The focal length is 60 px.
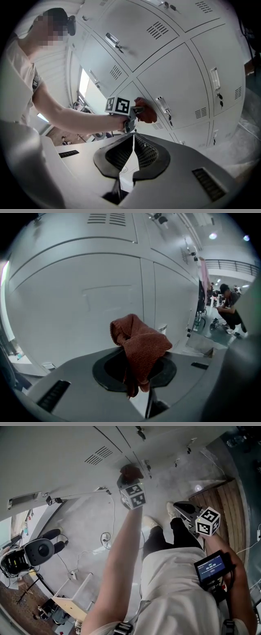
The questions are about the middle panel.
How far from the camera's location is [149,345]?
72 millimetres

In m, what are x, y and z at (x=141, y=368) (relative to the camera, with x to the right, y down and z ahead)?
(0.013, 0.066, 0.065)

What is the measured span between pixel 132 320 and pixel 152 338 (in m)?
0.042

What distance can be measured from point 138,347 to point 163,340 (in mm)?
33

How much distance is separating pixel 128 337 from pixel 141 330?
24 millimetres

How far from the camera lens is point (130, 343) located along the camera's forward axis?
0.260 ft

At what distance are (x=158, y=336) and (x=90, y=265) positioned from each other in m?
0.131

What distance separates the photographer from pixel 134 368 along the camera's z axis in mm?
69

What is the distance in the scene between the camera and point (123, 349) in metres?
0.081

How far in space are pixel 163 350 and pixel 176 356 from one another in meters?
0.018

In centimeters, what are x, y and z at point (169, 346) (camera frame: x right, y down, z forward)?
(4.9, 3.8, 6.8)

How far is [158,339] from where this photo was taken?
0.073 m

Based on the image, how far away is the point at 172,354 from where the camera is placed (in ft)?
0.198

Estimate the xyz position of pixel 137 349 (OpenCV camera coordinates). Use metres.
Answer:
(0.009, 0.041, 0.073)

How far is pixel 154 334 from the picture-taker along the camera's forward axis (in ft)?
0.257

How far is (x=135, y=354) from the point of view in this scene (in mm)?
72

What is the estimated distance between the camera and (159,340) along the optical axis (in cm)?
7.3
